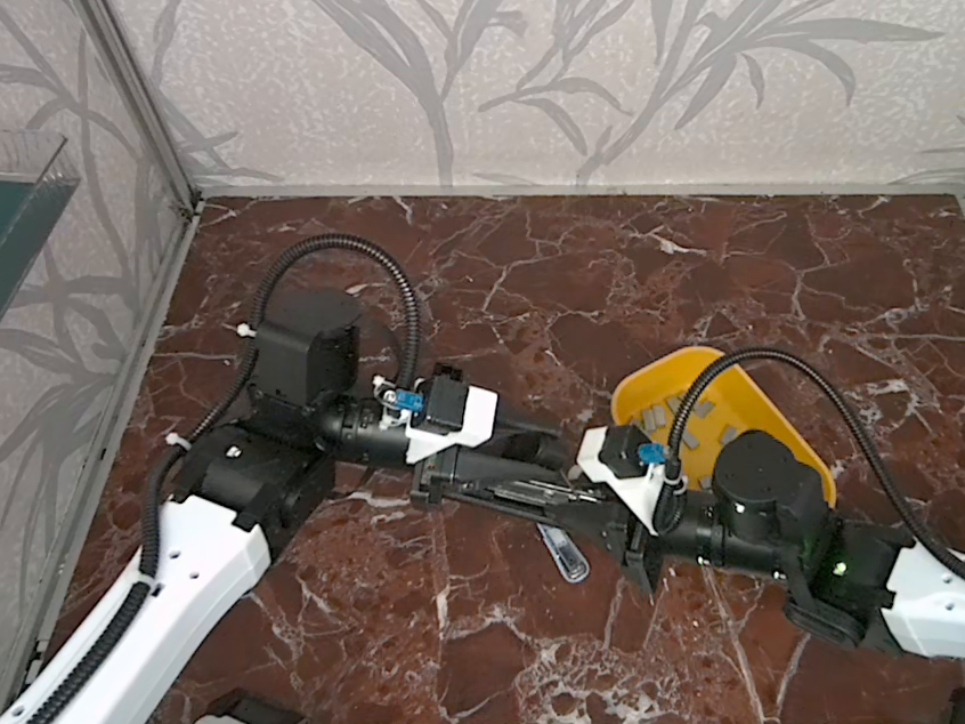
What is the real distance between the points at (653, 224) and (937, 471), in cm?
48.1
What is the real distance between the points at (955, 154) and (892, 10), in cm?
28.8
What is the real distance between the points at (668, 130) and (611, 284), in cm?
24.6
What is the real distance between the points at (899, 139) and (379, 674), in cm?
98.2
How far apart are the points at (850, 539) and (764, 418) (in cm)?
32.7
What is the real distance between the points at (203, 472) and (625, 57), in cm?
77.7
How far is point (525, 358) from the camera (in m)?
1.062
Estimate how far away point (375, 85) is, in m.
1.137
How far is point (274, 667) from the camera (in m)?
0.826
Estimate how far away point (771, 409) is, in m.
0.939
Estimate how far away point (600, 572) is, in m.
0.885
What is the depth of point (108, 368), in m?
1.080
